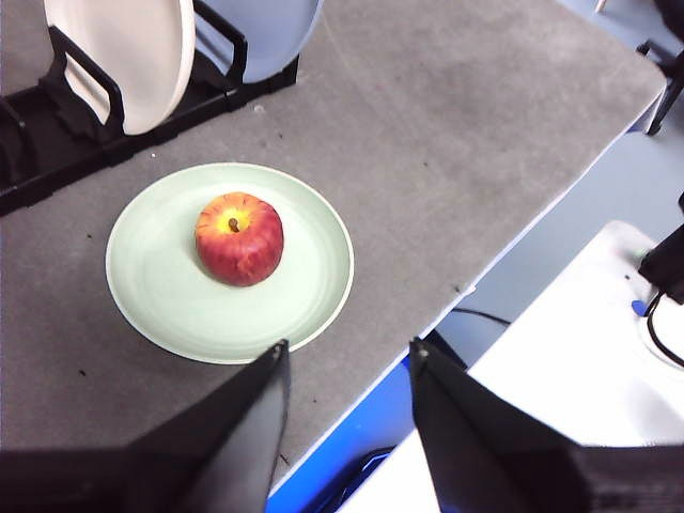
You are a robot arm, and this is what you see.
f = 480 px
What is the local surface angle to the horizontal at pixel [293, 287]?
2 deg.
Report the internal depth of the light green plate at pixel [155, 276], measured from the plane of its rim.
0.8 in.
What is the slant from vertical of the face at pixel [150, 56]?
21 deg.
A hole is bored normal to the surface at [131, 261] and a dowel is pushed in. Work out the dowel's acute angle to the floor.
45 deg.
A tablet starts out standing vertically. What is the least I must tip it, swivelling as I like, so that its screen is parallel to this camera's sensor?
56 deg.
